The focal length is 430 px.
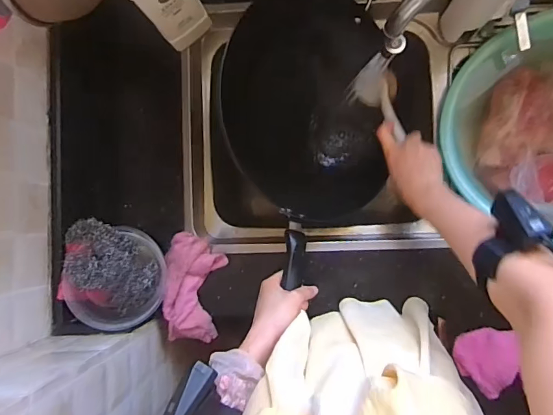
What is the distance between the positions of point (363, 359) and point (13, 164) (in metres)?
0.506

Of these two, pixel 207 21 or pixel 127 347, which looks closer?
pixel 127 347

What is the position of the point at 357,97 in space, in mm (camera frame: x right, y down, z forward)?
(144, -196, 765)

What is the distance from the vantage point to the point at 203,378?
499 millimetres

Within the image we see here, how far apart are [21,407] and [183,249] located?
326 millimetres

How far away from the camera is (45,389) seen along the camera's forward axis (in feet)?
1.440

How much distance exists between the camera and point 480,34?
72.7 centimetres

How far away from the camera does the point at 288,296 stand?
58.5 cm

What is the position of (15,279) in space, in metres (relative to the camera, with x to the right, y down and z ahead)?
(-0.339, 0.094, 0.574)

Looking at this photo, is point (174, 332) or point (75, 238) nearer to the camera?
point (75, 238)

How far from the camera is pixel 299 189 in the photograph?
0.820 m

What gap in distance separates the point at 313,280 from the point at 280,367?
0.217 m

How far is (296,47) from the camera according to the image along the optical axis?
72.9 centimetres

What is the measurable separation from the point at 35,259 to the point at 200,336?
0.900ft

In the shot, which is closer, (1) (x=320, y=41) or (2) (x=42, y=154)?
(2) (x=42, y=154)

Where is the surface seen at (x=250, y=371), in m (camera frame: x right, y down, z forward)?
(-0.031, 0.195, 0.518)

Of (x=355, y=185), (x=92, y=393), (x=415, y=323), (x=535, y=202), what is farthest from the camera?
(x=355, y=185)

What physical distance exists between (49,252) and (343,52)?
22.16 inches

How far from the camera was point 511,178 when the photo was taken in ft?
2.299

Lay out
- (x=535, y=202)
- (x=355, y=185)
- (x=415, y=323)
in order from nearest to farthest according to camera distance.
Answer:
(x=415, y=323) < (x=535, y=202) < (x=355, y=185)

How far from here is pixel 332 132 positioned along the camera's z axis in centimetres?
79.1

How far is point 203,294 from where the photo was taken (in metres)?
0.729

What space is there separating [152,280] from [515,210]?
19.22 inches
